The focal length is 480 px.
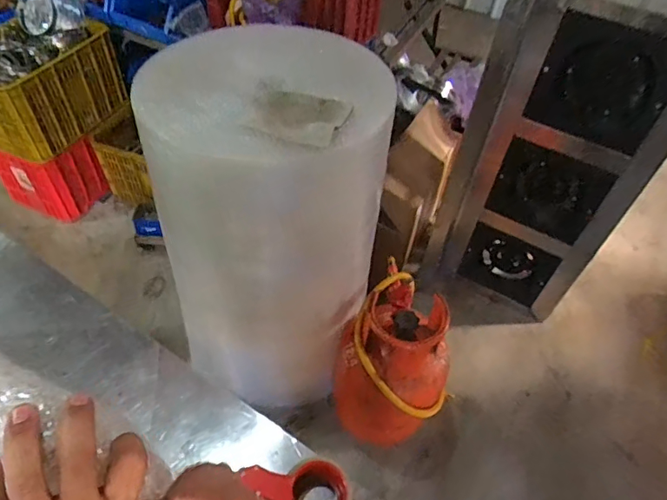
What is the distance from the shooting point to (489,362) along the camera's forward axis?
6.072 ft

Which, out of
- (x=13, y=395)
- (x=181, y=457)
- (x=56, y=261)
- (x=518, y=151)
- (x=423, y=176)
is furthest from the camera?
(x=56, y=261)

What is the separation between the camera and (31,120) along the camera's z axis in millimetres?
1706

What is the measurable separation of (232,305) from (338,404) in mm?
462

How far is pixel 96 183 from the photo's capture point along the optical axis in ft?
6.82

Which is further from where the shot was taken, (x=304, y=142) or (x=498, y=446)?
(x=498, y=446)

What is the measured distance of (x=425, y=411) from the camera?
4.027 feet

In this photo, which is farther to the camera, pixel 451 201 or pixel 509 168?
pixel 451 201

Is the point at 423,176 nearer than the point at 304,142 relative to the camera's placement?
No

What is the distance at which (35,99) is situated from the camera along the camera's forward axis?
5.568 feet

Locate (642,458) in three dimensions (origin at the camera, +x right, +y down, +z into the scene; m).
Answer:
(0.961, 0.650, 1.505)

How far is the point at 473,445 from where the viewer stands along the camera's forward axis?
150.8cm

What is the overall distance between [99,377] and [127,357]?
0.06 meters

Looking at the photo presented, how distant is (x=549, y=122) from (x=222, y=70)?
927mm

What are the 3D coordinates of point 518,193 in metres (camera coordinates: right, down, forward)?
(0.587, -0.181, 1.539)

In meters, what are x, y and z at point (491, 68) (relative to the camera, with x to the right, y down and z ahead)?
(0.410, -0.471, 1.251)

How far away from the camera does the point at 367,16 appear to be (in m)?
1.74

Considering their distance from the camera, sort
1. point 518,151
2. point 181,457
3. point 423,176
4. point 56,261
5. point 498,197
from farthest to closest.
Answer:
point 56,261
point 423,176
point 498,197
point 518,151
point 181,457

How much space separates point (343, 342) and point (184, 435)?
1.921ft

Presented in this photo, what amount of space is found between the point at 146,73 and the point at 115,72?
1.18m

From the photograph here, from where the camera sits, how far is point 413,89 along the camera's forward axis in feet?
6.28

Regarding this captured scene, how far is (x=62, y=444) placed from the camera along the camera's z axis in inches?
12.19

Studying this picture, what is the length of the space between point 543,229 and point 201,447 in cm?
128.4
